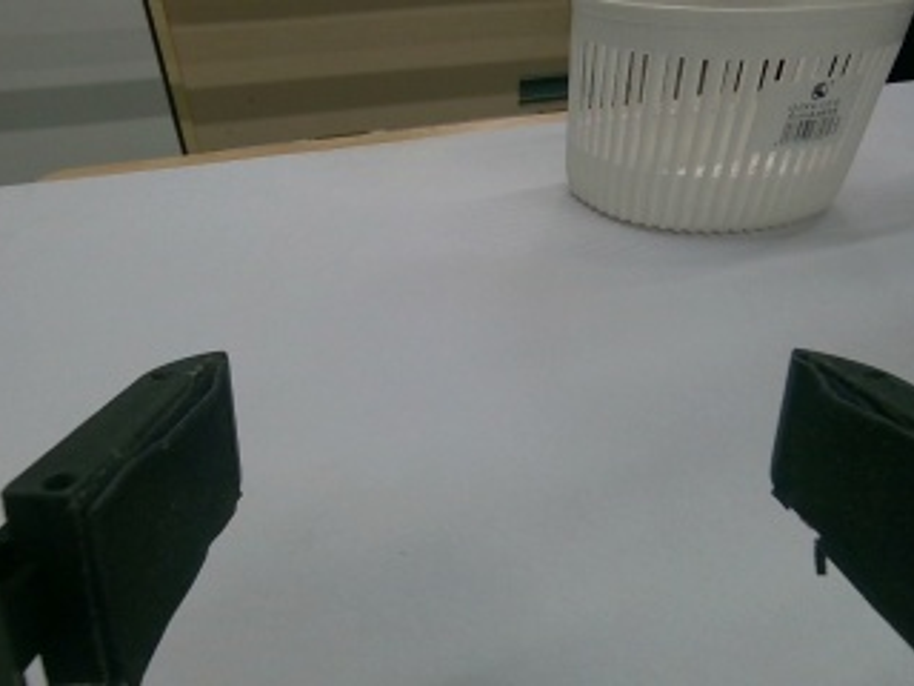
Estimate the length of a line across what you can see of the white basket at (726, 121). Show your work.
Actual size ≈ 13.7 cm
Edges: (569, 117), (869, 117)
Size in pixels = 869 − 569 = 300 px
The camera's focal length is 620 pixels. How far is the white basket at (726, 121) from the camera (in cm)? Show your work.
Depth = focal length × actual size / size in pixels = 620 × 13.7 / 300 = 28.3 cm
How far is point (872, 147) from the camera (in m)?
0.41
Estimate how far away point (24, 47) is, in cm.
113.3
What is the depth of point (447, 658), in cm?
13.8
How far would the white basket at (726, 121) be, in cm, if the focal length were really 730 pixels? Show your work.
Depth = focal length × actual size / size in pixels = 730 × 13.7 / 300 = 33.3 cm
